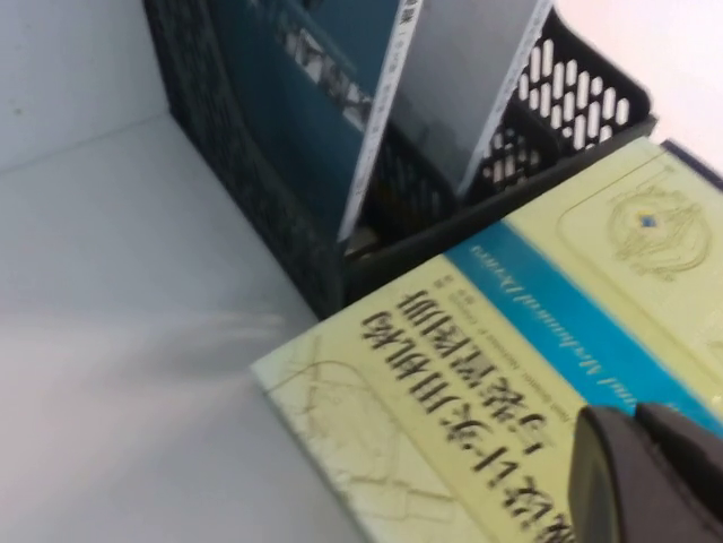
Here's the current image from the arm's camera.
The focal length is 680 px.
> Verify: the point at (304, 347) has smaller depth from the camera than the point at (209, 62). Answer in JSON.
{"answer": true}
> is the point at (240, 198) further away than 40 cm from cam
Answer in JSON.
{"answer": true}
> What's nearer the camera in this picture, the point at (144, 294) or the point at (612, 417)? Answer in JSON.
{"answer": "point at (612, 417)"}
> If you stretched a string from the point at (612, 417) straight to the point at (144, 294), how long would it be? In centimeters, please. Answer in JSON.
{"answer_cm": 42.5}
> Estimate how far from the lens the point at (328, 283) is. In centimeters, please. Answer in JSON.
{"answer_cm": 42.5}
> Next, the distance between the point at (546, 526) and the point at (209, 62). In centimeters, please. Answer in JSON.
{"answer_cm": 34.0}
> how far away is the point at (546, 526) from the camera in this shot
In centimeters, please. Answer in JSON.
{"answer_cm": 28.6}
